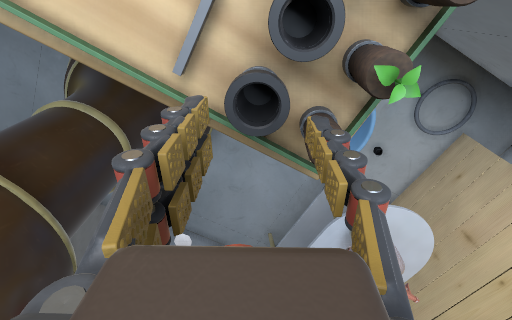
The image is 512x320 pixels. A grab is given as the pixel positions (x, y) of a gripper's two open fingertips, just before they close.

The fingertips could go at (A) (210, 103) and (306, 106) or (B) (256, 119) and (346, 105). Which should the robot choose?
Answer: A

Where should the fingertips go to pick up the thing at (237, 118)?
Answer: [[216, 90], [300, 98]]

